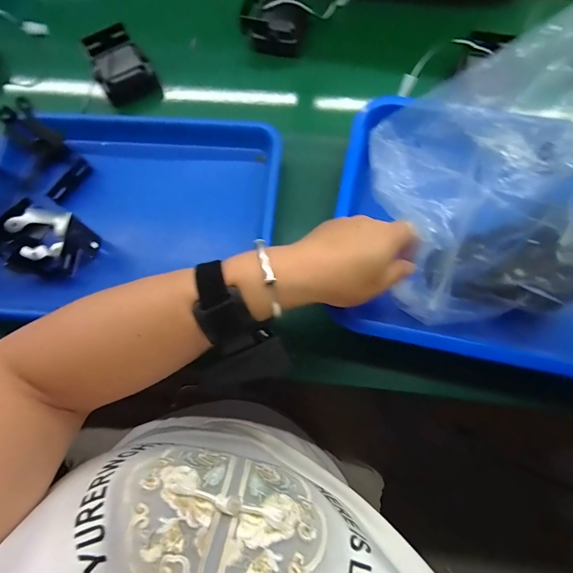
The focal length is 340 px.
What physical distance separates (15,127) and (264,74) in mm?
322

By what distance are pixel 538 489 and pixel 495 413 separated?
159mm

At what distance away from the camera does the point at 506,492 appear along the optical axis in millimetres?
740

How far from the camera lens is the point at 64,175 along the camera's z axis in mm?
382

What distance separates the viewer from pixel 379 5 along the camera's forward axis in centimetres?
54.4

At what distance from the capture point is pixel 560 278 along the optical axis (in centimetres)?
30.0

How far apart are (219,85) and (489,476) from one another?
949mm

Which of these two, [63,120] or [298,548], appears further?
[63,120]

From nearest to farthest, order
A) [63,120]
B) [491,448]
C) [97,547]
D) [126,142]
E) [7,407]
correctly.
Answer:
[97,547]
[7,407]
[63,120]
[126,142]
[491,448]

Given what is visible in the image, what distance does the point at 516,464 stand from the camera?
2.474ft

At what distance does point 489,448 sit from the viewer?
785 mm

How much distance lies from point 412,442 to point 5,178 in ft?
3.14

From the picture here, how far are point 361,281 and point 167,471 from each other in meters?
0.19

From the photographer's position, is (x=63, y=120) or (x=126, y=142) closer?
(x=63, y=120)

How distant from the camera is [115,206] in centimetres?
45.0

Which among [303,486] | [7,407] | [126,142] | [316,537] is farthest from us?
[126,142]

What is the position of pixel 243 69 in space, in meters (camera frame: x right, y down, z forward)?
(-0.060, -0.302, 0.474)

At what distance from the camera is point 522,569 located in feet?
2.20

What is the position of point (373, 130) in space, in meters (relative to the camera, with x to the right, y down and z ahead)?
(0.092, -0.165, 0.359)

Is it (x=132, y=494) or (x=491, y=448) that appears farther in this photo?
(x=491, y=448)

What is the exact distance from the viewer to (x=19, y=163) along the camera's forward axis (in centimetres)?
41.2

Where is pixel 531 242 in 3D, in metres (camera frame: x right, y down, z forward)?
(0.225, -0.040, 0.313)

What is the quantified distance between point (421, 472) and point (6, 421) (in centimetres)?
88.3
